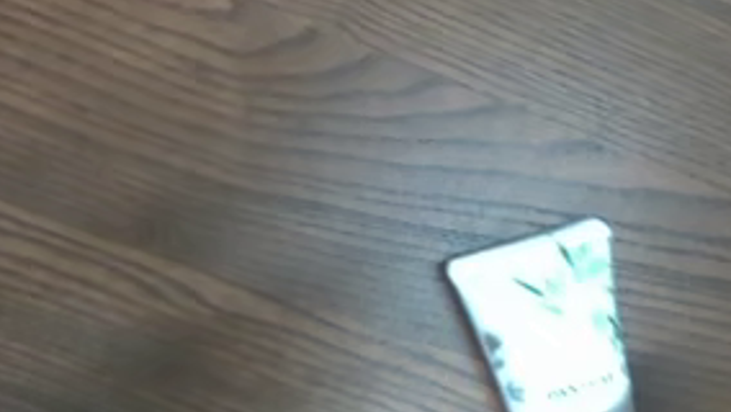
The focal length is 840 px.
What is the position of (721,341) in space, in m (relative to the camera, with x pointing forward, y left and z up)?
(0.397, -0.176, -0.067)

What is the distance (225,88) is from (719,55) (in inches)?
9.47

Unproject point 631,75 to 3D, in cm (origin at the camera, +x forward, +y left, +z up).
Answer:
(40.1, -13.0, 6.3)

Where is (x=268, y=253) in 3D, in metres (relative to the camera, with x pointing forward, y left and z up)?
(0.384, 0.042, -0.022)

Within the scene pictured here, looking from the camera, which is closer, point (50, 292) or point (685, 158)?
point (50, 292)

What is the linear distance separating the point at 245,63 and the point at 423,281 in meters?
0.128

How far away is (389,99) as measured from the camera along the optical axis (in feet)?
1.283

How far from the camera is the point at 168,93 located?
1.260 ft

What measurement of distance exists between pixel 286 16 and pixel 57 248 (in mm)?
144

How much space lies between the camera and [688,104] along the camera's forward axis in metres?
0.402

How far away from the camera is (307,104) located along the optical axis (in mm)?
388

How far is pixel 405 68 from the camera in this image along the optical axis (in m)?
0.392

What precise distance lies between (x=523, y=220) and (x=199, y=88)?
160 millimetres

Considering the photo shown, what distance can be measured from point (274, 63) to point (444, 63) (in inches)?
3.08

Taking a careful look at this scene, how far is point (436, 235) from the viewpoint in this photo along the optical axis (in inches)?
15.33

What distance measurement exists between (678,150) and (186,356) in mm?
252

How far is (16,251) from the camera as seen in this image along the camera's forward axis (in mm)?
376

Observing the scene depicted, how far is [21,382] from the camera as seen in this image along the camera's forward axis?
1.224 feet

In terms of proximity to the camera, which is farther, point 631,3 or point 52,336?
point 631,3

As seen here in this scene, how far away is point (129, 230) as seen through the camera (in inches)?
14.95
